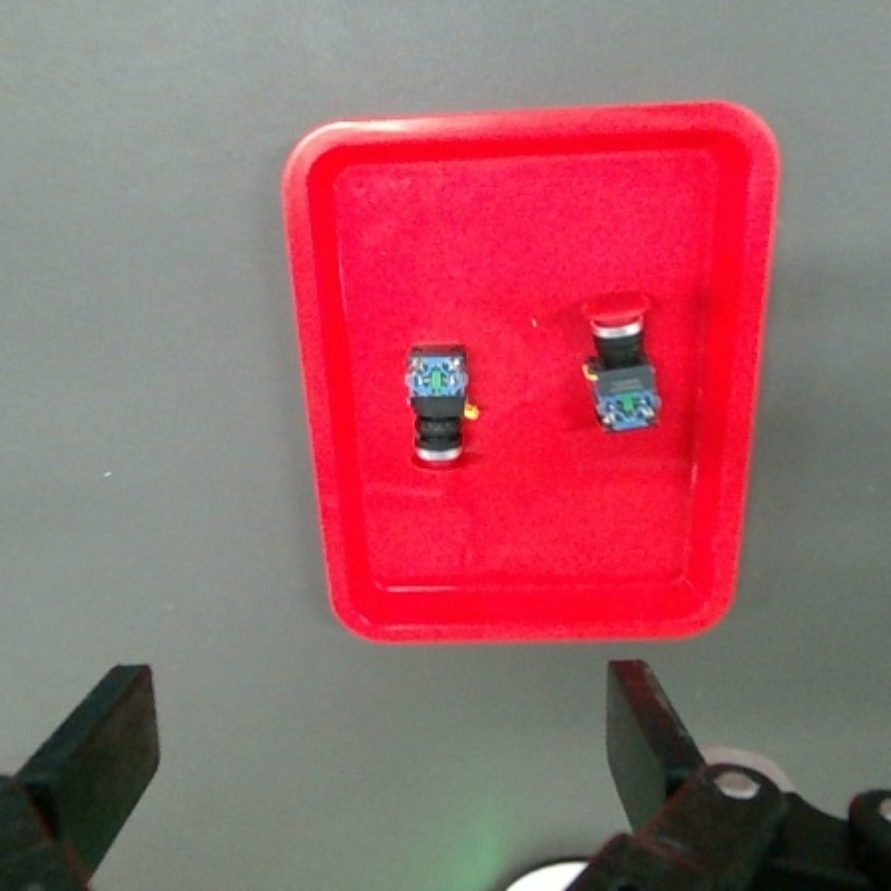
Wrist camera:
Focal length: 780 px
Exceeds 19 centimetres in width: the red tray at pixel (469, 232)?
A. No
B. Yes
B. Yes
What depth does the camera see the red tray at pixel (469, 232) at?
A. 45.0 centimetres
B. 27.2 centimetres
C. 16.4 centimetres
A. 45.0 centimetres
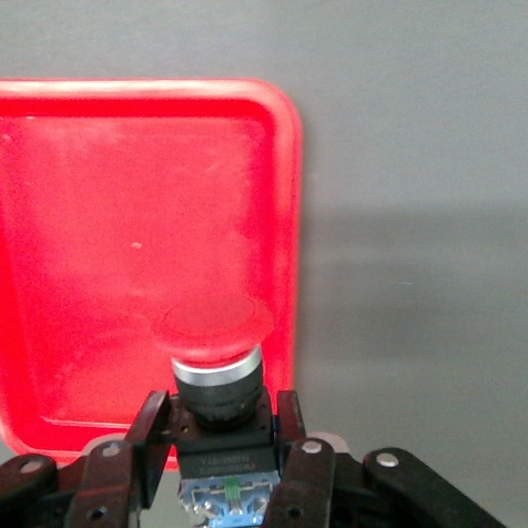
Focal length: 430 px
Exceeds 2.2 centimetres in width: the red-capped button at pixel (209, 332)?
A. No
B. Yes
B. Yes
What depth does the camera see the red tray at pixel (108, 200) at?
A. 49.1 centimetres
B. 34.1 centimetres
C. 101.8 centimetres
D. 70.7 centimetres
B. 34.1 centimetres
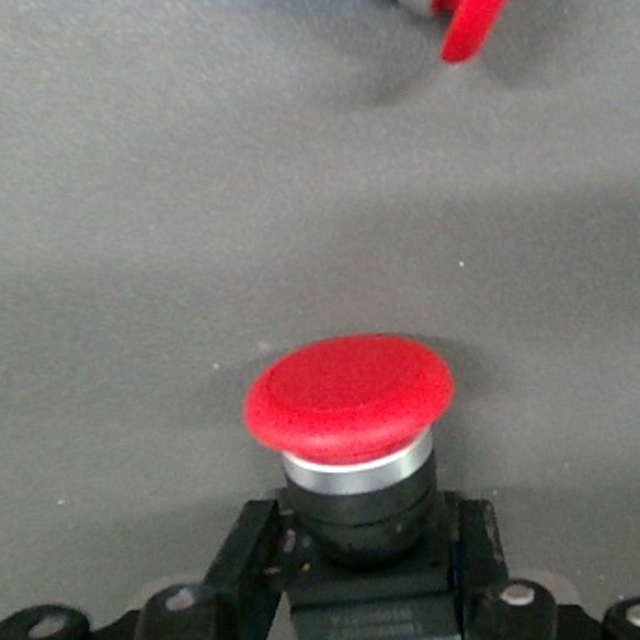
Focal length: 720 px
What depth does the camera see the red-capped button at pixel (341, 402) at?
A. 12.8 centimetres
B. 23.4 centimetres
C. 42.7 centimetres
A. 12.8 centimetres
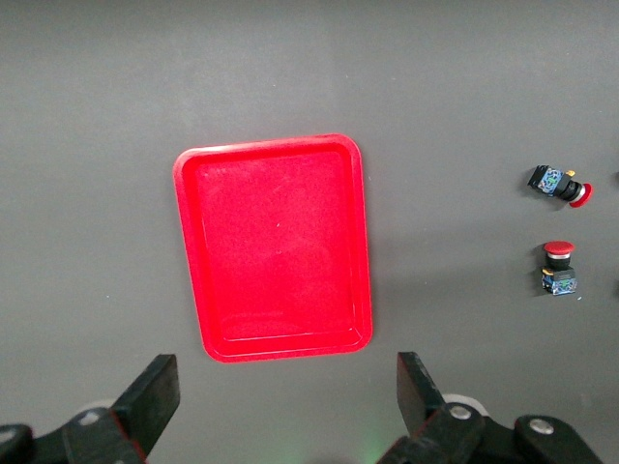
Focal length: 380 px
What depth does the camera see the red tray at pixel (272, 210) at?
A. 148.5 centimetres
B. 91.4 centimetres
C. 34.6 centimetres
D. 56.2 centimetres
D. 56.2 centimetres
